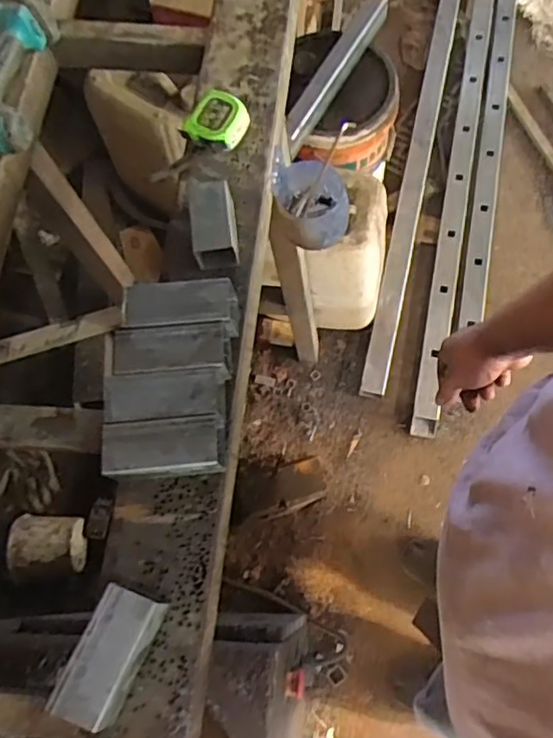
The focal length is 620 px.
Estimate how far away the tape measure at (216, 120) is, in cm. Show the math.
Edge pixels: (231, 93), (201, 144)
True size ≈ 6.6 cm
Size in the image = √((231 − 201)² + (144 − 93)²) = 59 px
Distance from the camera = focal length × true size / size in the image = 620 × 6.6 / 59 = 69.4 cm
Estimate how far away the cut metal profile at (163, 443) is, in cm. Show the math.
Edge pixels: (101, 453), (224, 443)
True size ≈ 11.2 cm
Size in the image = √((224 − 101)² + (453 − 443)²) = 123 px
Distance from the camera = focal length × true size / size in the image = 620 × 11.2 / 123 = 56.5 cm
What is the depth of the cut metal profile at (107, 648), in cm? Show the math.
Edge pixels: (137, 593), (75, 725)
True size ≈ 11.9 cm
Size in the image = √((137 − 75)² + (725 − 593)²) = 146 px
Distance from the camera = focal length × true size / size in the image = 620 × 11.9 / 146 = 50.5 cm
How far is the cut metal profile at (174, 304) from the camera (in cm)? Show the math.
Edge pixels: (125, 299), (239, 309)
True size ≈ 11.3 cm
Size in the image = √((239 − 125)² + (309 − 299)²) = 114 px
Distance from the camera = focal length × true size / size in the image = 620 × 11.3 / 114 = 61.5 cm
